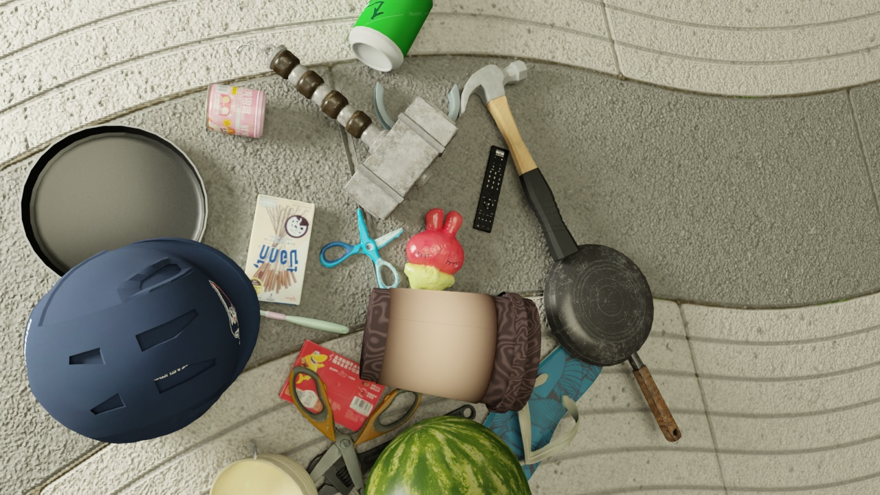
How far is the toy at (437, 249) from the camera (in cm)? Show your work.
Edges: (434, 208), (434, 290)
True size across the view ≈ 12.4 cm
Size in the image = 290 - 208 = 82 px
Focal length ≈ 630 px
Distance from the camera = focal length × true size / size in the image = 630 × 12.4 / 82 = 95.3 cm
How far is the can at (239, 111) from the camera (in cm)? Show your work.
Edges: (206, 106), (264, 115)
True size across the view ≈ 8.2 cm
Size in the image = √((264 - 206)² + (115 - 106)²) = 59 px
Distance from the camera = focal length × true size / size in the image = 630 × 8.2 / 59 = 87.6 cm
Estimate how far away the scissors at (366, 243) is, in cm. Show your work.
Edges: (321, 249), (400, 279)
True size across the view ≈ 12.7 cm
Size in the image = √((400 - 321)² + (279 - 249)²) = 85 px
Distance from the camera = focal length × true size / size in the image = 630 × 12.7 / 85 = 94.1 cm
